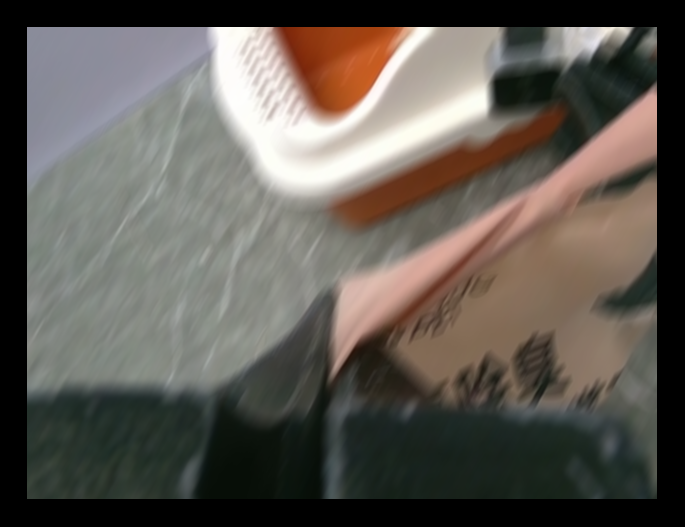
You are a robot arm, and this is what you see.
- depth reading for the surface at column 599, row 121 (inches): 9.0
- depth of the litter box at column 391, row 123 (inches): 13.0
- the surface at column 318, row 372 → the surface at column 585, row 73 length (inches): 8.3
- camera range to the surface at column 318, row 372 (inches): 3.5
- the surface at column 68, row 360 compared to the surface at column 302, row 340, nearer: surface at column 302, row 340
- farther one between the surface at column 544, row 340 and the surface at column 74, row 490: surface at column 544, row 340
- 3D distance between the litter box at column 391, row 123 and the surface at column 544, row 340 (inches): 8.1
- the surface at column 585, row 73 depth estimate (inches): 9.0
